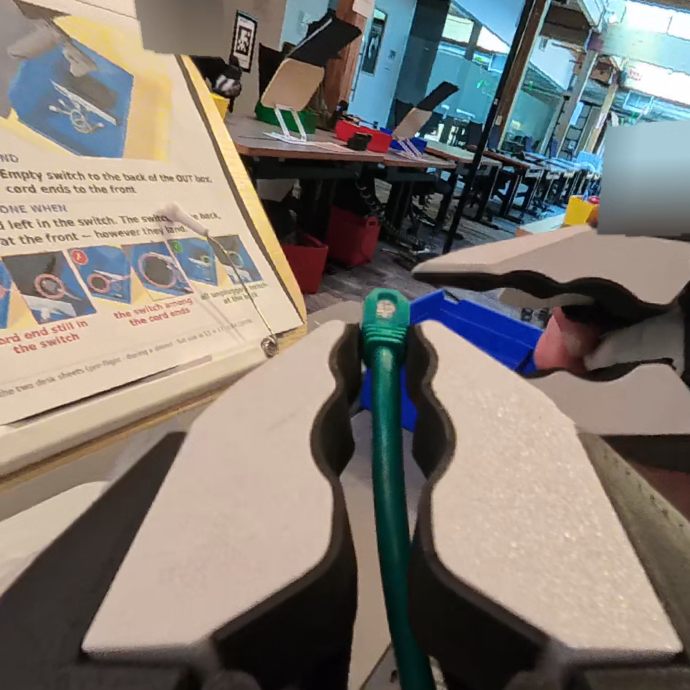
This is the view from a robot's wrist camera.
The surface at (550, 494) or the surface at (312, 216), farther from camera?
surface at (312, 216)
The surface at (94, 248) or the surface at (278, 519), farther from camera?
surface at (94, 248)
The surface at (449, 511) or the surface at (385, 493), farther from camera?
surface at (385, 493)
